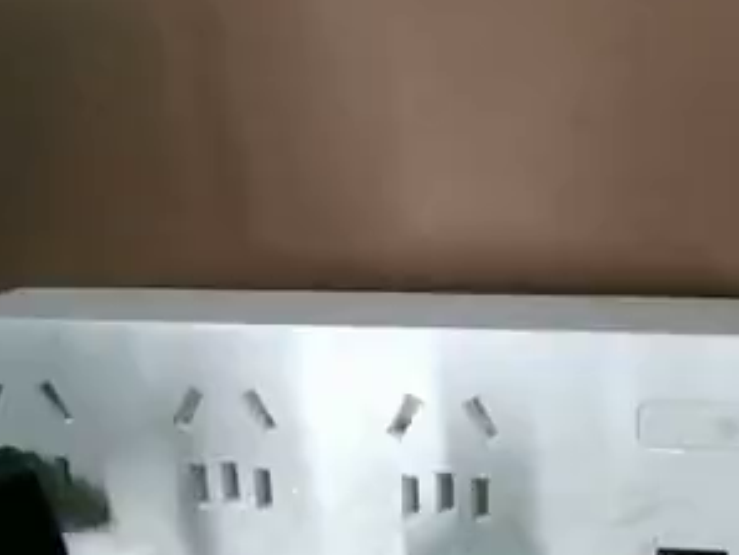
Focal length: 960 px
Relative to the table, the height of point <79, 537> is 3 centimeters.
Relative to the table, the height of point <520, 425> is 3 centimeters.
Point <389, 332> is 3 centimeters above the table.
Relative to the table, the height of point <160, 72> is 0 centimeters.
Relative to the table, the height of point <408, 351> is 3 centimeters.
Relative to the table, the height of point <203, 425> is 3 centimeters.
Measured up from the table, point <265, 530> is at 3 centimeters.
